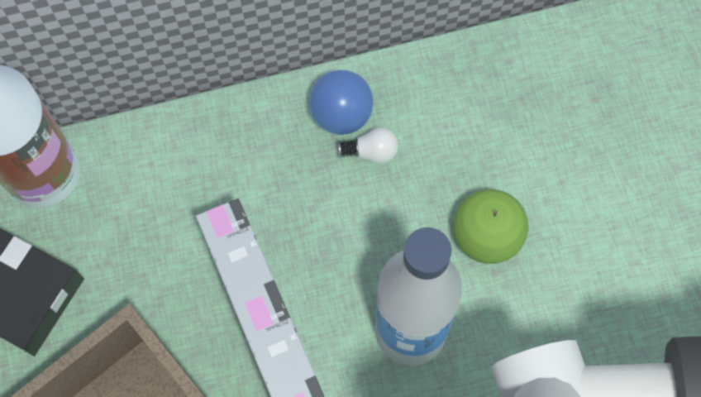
- the ball near x=340, y=102 distance from viewpoint (cm): 89.8
- the ball near x=340, y=102 distance from the bottle near x=417, y=298 (cm): 24.0
- true distance the bulb near x=371, y=145 to point x=53, y=97 (cm): 56.2
- deeper of point x=54, y=305 and the bottle near x=417, y=298: point x=54, y=305
- the bulb near x=371, y=145 depth estimate (cm): 91.2
